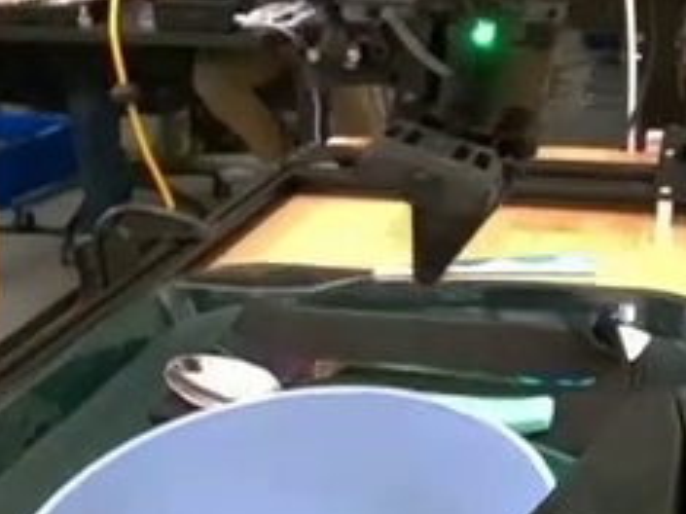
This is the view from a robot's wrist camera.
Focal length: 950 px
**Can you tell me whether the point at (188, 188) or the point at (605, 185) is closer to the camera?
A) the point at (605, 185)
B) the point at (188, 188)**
A

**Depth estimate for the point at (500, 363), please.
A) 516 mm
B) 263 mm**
A

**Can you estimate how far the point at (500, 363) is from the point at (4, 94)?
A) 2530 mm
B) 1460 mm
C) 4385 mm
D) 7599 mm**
A

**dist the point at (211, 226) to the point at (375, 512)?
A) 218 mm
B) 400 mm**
B

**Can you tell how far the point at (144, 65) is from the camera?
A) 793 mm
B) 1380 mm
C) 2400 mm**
C

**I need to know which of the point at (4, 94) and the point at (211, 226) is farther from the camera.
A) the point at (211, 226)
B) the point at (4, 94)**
B

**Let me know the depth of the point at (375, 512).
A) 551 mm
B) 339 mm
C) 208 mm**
B

